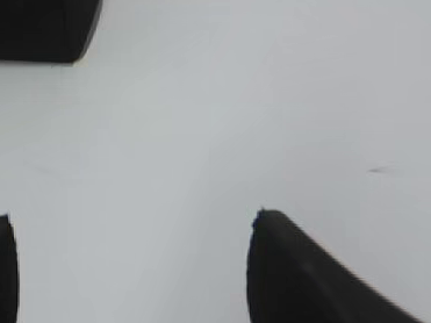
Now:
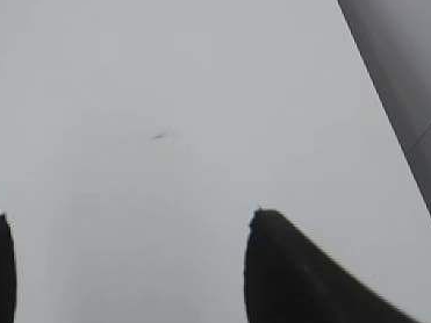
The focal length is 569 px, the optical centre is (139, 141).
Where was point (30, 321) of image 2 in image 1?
[215, 301]
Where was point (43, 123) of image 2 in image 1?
[265, 128]
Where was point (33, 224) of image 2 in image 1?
[235, 218]
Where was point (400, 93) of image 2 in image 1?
out of view
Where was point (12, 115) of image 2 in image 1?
[238, 114]
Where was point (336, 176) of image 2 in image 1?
out of view
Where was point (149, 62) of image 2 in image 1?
[382, 94]
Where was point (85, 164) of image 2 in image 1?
[295, 177]
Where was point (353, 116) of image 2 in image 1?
out of view
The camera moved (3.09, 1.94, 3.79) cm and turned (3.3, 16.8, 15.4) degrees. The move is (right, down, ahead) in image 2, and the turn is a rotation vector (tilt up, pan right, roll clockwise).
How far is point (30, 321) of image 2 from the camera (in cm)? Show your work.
Same point in image 1: (215, 301)
Lens distortion: small
Corrected for the turn = (215, 301) rotated by (-3.3, -16.8, -15.4) degrees = (94, 332)
Shift in x = 94 - 30 = 64 px
Pixels from centre = 94 - 139 = -45 px
Depth = (focal length · move right - pixels from centre · move ahead) / shift = (569 · 3.09 - (-45) · 3.79) / 64 = (1758.21 - (-170.55)) / 64 = 1928.76 / 64 = 30.1 cm
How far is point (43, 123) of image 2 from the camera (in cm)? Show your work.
Same point in image 1: (265, 128)
Lens distortion: small
Corrected for the turn = (265, 128) rotated by (-3.3, -16.8, -15.4) degrees = (95, 150)
Shift in x = 95 - 43 = 52 px
Pixels from centre = 95 - 139 = -44 px
Depth = (focal length · move right - pixels from centre · move ahead) / shift = (569 · 3.09 - (-44) · 3.79) / 52 = (1758.21 - (-166.76)) / 52 = 1924.97 / 52 = 37.0 cm
